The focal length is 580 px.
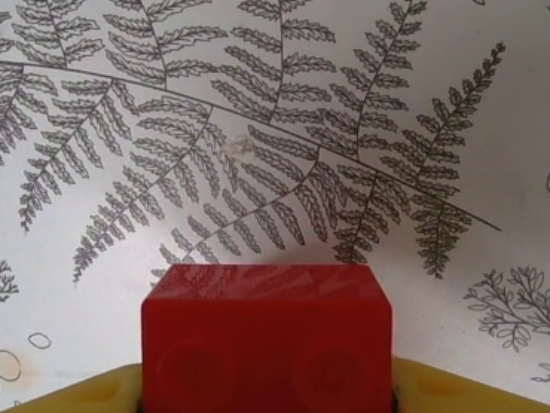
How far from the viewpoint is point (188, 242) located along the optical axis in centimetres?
13.6

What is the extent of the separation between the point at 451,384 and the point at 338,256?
5.0cm

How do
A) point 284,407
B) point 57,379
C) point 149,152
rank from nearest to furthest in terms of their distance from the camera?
point 284,407
point 149,152
point 57,379

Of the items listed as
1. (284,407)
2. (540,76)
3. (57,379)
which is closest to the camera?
(284,407)

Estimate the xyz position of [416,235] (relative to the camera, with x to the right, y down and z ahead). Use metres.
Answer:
(0.030, 0.006, 0.125)

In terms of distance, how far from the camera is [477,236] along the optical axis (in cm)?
12.3

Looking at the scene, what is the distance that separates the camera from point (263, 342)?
7.8 cm

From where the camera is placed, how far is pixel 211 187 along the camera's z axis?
0.432 feet

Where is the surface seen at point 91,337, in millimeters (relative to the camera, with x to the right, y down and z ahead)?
(-47, 33, 148)

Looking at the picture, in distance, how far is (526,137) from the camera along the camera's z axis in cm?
11.6

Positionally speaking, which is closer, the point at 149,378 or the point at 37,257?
the point at 149,378

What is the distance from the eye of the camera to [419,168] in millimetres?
121

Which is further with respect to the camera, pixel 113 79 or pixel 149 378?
pixel 113 79

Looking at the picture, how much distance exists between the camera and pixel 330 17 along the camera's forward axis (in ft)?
0.39

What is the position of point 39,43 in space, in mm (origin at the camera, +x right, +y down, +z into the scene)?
(-55, -38, 131)

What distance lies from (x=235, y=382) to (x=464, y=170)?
68 millimetres

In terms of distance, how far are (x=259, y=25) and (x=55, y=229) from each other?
0.07 meters

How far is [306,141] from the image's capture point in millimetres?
125

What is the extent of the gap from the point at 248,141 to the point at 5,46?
6.3cm

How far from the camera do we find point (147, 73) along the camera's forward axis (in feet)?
0.42

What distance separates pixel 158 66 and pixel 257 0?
1.05 inches

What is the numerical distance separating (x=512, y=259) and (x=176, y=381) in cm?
7.8

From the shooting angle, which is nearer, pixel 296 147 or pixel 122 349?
pixel 296 147
